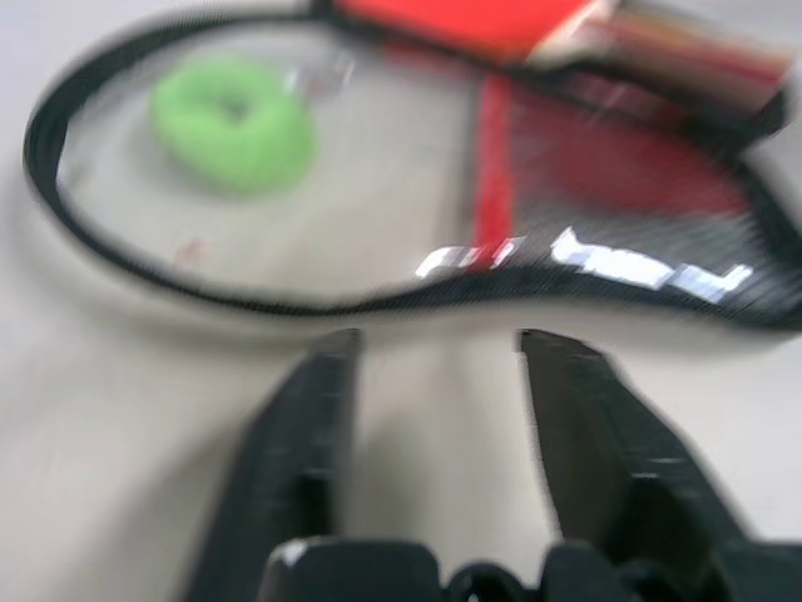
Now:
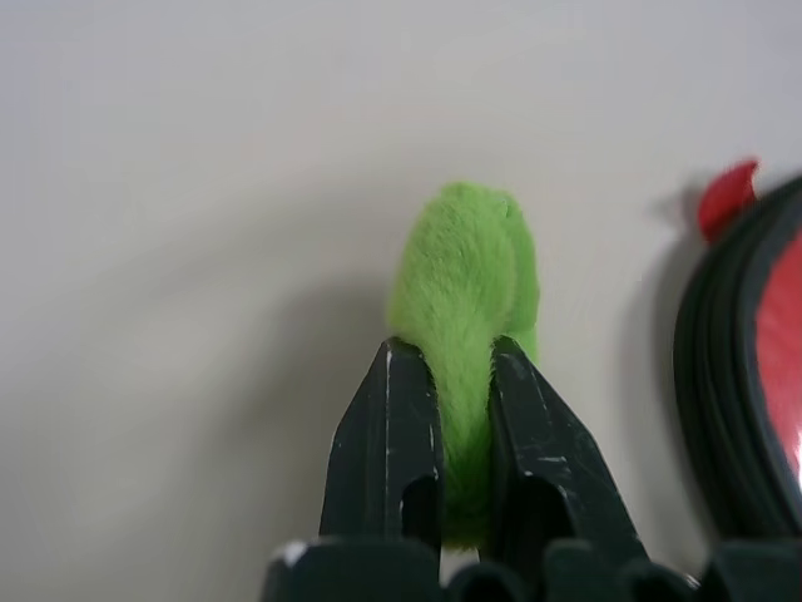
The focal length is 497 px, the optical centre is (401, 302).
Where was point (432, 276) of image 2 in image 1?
out of view
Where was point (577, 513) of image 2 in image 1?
on the gripper
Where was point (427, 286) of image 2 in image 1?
out of view
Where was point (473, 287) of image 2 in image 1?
out of view
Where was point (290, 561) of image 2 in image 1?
on the gripper
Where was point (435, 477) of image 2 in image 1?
on the gripper
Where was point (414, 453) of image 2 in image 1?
on the gripper
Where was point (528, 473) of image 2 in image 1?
on the gripper
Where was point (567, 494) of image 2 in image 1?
on the gripper
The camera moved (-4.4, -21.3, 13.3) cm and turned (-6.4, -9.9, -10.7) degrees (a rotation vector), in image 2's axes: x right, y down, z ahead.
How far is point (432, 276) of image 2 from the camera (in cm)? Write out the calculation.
In image 1: out of view, so can't triangulate
Depth by eye ≈ 8.1 cm
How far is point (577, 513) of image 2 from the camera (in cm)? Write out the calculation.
In image 1: it moves with the camera, so can't triangulate
Depth by eye ≈ 5.7 cm
